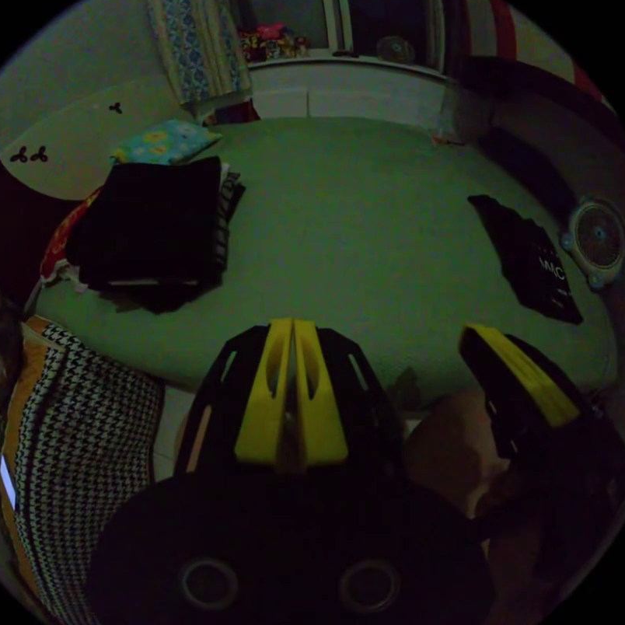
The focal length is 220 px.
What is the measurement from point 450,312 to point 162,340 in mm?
726

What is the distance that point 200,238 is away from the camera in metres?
0.465

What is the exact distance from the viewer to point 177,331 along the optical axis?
0.479 m

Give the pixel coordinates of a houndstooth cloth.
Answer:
(72, 450)

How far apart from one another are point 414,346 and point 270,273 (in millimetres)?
373

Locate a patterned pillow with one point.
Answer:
(162, 141)

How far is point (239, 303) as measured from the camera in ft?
1.614

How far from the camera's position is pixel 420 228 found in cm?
57.4

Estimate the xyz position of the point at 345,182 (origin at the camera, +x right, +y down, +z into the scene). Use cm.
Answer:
(11.8, -44.4, 67.4)

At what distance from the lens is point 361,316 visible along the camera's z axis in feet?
1.542

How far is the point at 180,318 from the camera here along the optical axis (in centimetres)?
48.5

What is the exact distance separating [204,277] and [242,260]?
109 millimetres

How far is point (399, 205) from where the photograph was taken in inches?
24.27

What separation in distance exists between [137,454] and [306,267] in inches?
43.79

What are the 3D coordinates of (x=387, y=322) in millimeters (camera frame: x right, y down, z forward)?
(165, 19, 464)

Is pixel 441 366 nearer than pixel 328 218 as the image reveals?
Yes

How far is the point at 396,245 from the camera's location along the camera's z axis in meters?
0.548
